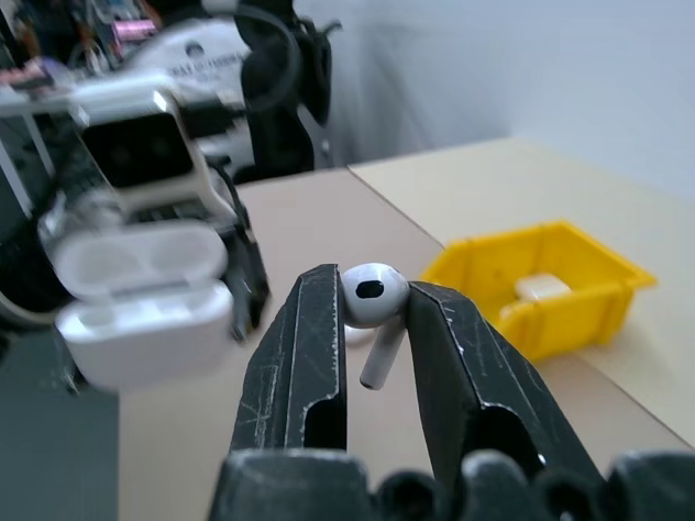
Measured from the camera, the tiny glossy white earbud at x=374, y=295 is 0.10 meters away.
The estimated depth of the open white plastic case at x=146, y=299 from the camera is 0.13 meters.
Pixel x=123, y=90 lies at roughly 0.17 meters from the camera.
In camera coordinates, pixel x=516, y=129 has a depth of 0.84 meters.
Of the two, pixel x=642, y=281 and pixel x=361, y=288, the one nearest the camera is pixel x=361, y=288.
In this image, the depth of pixel x=278, y=339 is roughly 0.07 meters.
The picture puts pixel x=116, y=329 at a depth of 0.12 meters.
